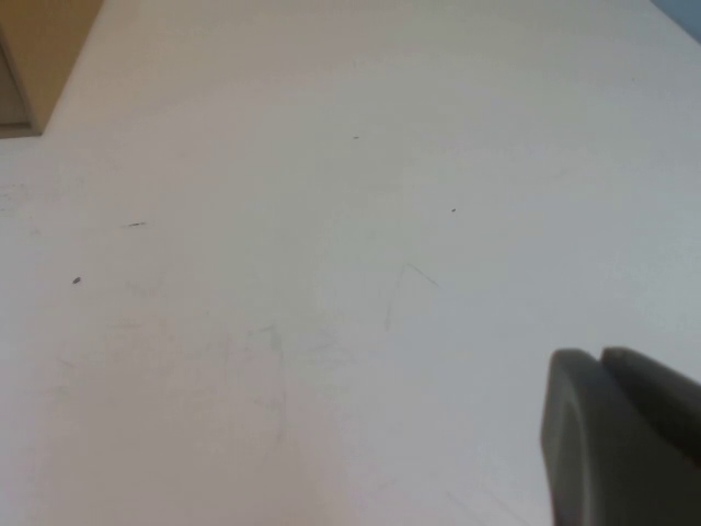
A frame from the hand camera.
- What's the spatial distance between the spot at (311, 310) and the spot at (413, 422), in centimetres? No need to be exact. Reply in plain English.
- Looks like 7 cm.
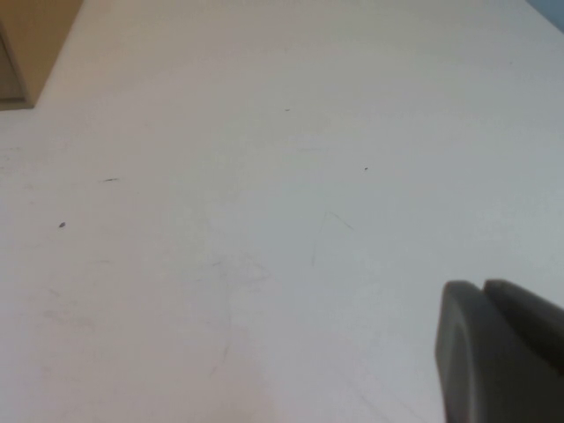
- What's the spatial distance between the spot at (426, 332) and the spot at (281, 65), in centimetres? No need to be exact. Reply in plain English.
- Looks like 28 cm.
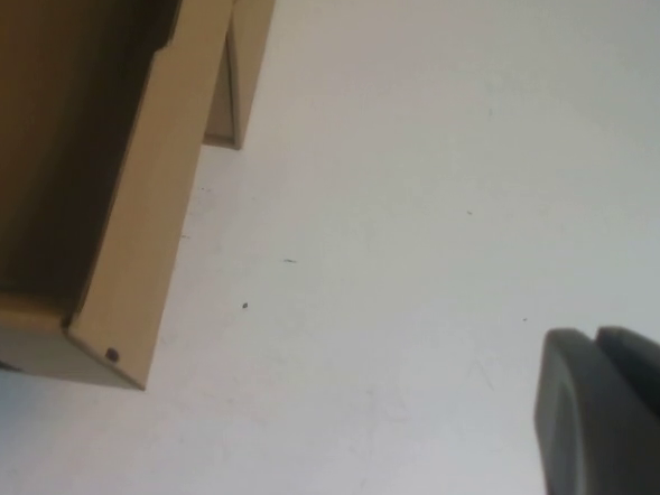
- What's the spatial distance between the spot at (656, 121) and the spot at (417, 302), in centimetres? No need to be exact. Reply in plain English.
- Looks like 27 cm.
